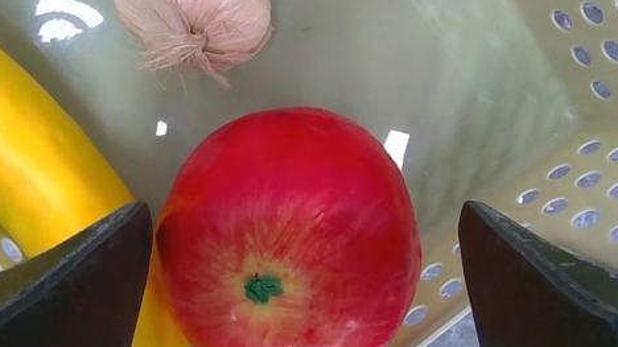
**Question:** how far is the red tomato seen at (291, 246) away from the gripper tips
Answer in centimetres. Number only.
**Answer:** 2.0

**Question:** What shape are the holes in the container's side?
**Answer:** Round or oval

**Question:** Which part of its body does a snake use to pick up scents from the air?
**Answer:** A snake picks up scents with its tongue.

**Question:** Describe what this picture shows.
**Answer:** Two dark gripper fingers reach towards a shiny red fruit-like object with a green spot, beside a long yellow item and a pale pinkish bulb-like item in a container with holes in its side.

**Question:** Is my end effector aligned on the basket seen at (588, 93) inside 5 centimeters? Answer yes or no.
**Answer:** No

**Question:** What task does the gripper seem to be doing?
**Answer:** Picking up a round red item

